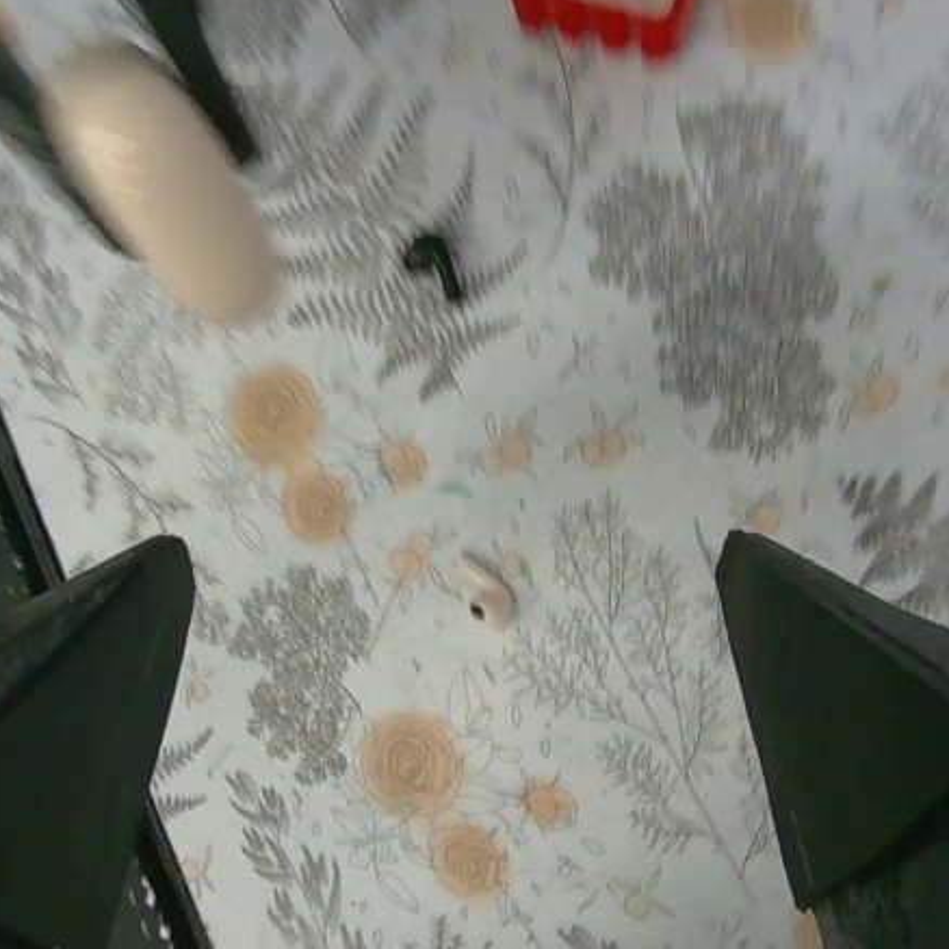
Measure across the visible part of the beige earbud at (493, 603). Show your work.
True size ≈ 2.8 cm
Opposite edges: (460, 570), (512, 622)
Apparent size = √((512 - 460)² + (622 - 570)²) = 74 px
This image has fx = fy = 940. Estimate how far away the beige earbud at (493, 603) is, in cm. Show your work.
Depth = focal length · true size / apparent size = 940 · 2.8 / 74 = 35.6 cm
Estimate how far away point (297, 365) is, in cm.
37.6
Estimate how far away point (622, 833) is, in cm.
34.4
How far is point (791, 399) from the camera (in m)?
0.336
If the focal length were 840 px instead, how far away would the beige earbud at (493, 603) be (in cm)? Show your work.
Depth = focal length · true size / apparent size = 840 · 2.8 / 74 = 31.8 cm
